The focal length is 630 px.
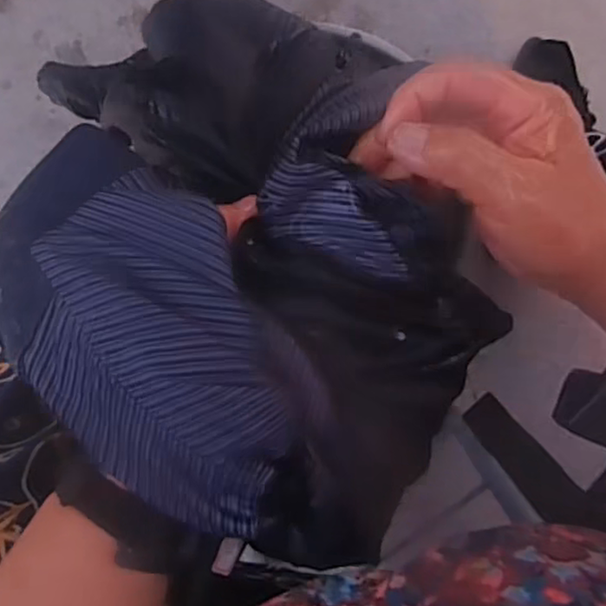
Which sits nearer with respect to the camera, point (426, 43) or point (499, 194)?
point (499, 194)

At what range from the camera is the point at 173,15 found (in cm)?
38.7

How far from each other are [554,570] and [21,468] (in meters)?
0.302

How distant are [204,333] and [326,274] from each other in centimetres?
6.4

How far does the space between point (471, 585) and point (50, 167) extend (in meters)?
0.272

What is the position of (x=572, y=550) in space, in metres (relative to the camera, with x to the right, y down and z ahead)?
(0.115, 0.107, 0.294)

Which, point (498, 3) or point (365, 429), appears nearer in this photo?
point (365, 429)

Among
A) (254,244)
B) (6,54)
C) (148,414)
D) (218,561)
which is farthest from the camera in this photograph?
(6,54)

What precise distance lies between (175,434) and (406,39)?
593 mm

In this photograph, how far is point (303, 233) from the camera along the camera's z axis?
0.294 metres

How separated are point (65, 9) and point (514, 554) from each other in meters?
0.679

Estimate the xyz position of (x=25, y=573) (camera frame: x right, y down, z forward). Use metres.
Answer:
(-0.134, 0.130, 0.296)

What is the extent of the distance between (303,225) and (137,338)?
92mm

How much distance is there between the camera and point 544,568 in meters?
0.281

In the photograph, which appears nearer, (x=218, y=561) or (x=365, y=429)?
(x=365, y=429)

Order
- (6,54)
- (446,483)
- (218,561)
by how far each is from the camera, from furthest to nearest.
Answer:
(446,483), (6,54), (218,561)

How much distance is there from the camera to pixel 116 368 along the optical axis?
0.848 ft

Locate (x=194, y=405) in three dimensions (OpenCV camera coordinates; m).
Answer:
(-0.045, 0.042, 0.256)

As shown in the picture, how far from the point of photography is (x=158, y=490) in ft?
0.903

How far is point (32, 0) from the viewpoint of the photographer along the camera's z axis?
0.663 meters

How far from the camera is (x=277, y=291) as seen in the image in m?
0.288

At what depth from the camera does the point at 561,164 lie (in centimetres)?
26.4

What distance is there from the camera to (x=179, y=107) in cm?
33.0
